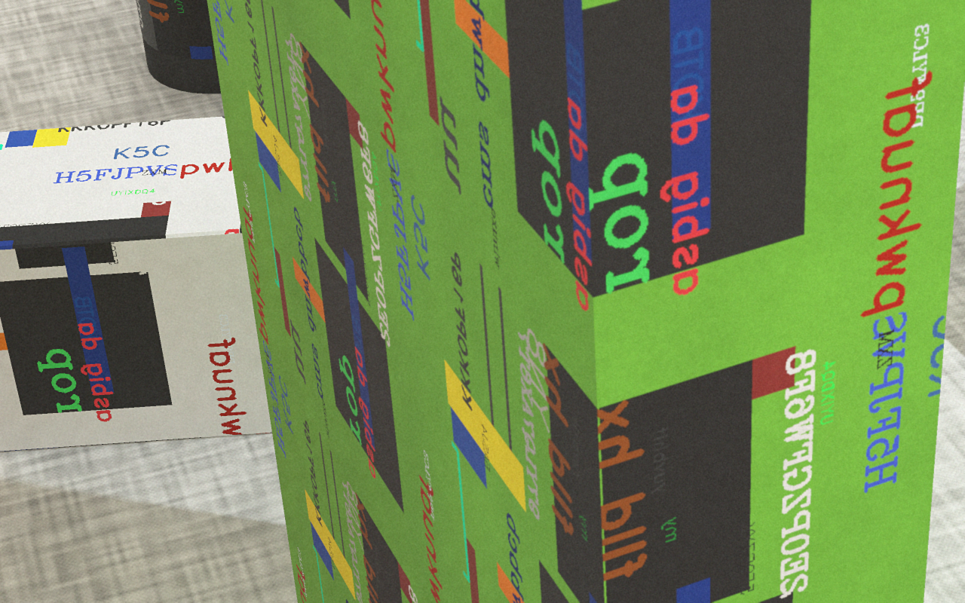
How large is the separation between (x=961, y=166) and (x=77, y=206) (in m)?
0.310

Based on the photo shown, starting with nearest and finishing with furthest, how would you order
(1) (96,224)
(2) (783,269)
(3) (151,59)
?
(2) (783,269) < (1) (96,224) < (3) (151,59)

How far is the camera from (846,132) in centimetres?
28.0

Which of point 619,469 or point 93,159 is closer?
point 619,469

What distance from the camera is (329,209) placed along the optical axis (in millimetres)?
398

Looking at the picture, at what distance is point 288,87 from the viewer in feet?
1.320

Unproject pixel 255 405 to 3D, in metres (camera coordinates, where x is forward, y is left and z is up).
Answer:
(0.615, 0.067, -0.031)

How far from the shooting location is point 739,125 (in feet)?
0.892

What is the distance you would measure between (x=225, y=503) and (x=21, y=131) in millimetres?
134

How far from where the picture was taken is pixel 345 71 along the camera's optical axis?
0.361 m

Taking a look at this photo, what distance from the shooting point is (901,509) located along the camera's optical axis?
0.324 m

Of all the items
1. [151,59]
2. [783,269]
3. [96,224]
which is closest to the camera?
[783,269]

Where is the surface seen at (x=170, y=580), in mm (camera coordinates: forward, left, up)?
(571, 85, -76)

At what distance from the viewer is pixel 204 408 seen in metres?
0.615

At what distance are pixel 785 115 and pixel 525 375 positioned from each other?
0.062m

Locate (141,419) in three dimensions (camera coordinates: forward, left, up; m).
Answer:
(0.617, 0.101, -0.035)

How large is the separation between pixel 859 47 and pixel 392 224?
0.110 metres

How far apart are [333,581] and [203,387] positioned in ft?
0.431

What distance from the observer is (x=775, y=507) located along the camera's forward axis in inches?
12.29

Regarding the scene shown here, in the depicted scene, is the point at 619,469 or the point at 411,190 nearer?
the point at 619,469

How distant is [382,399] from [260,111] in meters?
0.071

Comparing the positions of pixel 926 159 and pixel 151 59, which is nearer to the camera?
pixel 926 159

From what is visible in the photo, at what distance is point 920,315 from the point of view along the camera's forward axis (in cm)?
30.4
